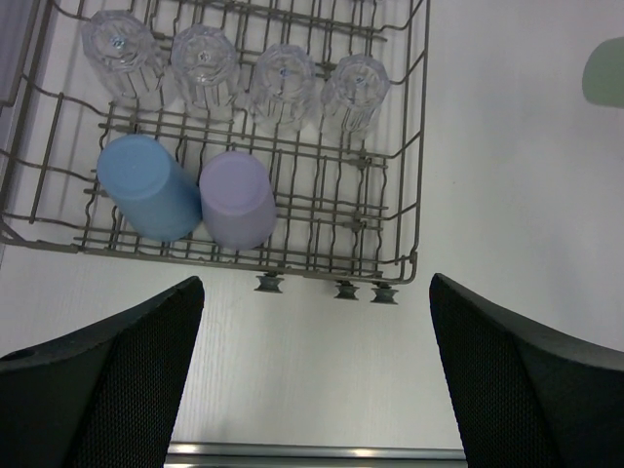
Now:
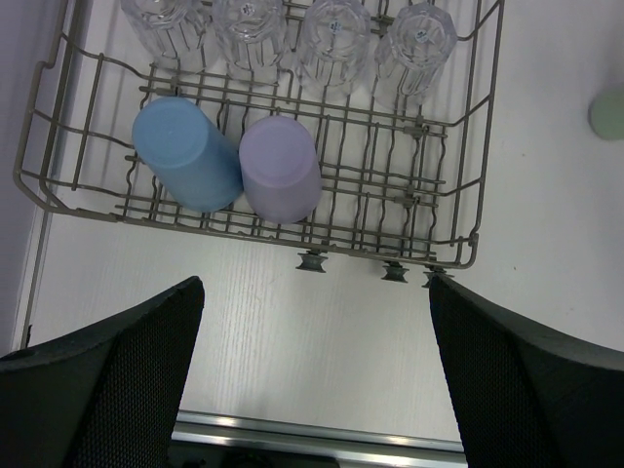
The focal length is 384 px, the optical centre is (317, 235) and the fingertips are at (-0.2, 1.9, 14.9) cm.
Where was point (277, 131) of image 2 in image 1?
[234, 164]
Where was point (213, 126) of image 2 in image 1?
[173, 160]
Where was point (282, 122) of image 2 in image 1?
[239, 156]
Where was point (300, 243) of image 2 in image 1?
[258, 266]
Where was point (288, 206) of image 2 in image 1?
[246, 232]
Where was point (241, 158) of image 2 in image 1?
[201, 189]
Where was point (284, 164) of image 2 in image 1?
[241, 194]
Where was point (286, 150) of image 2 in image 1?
[243, 182]
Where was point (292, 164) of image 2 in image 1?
[250, 194]
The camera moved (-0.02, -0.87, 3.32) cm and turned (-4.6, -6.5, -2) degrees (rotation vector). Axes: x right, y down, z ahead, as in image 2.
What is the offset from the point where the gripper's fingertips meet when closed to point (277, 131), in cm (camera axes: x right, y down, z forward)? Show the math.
Same point in image 1: (234, 164)
Lens distortion: small
With the camera's turn undone = (234, 164) rotated by (4.6, 6.5, 2) degrees = (281, 131)
Shift in x = 281 - 277 = 4 px, too small to triangulate
Depth ≈ 30.4 cm
Right of the camera = (x - centre x) * depth / focal length = (277 - 317) * 30.4 / 384 = -3.2 cm
Down from the camera = (y - centre y) * depth / focal length = (131 - 235) * 30.4 / 384 = -8.2 cm
Offset = (right, down, depth) - fingertips = (-3.2, -8.2, 30.4) - (-0.2, 1.9, 14.9) = (-3.0, -10.1, 15.5) cm
Between the fingers? no
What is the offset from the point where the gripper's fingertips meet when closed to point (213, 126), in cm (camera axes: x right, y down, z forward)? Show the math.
Same point in image 1: (173, 160)
Lens distortion: small
With the camera's turn undone = (173, 160) rotated by (4.6, 6.5, 2) degrees = (222, 126)
Shift in x = 222 - 213 = 9 px, too small to triangulate
Depth ≈ 31.8 cm
Right of the camera = (x - centre x) * depth / focal length = (213 - 317) * 31.8 / 384 = -8.6 cm
Down from the camera = (y - centre y) * depth / focal length = (126 - 235) * 31.8 / 384 = -9.0 cm
Offset = (right, down, depth) - fingertips = (-8.6, -9.0, 31.8) - (-0.2, 1.9, 14.9) = (-8.4, -10.9, 16.9) cm
Between the fingers? no
